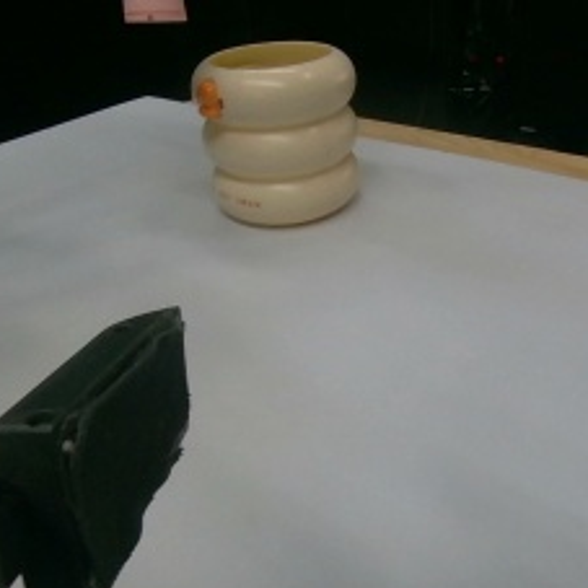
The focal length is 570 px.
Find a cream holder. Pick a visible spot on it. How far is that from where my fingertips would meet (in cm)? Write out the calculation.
Where the fingertips would meet: at (398, 343), depth ~ 11.2 cm
Cream holder: at (273, 89), depth ~ 31.9 cm
Ahead = object depth - fingertip depth = 31.9 - 11.2 = 20.7 cm
Right of the fingertips ~ -5.5 cm
Down from the fingertips ~ -13.2 cm
Straight-line distance = sqrt(ahead**2 + right**2 + down**2) = sqrt(20.7**2 + (-5.5)**2 + (-13.2)**2) = 25.2 cm
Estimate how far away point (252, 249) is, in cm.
35.3
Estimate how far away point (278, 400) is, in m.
0.245
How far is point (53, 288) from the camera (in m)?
0.328
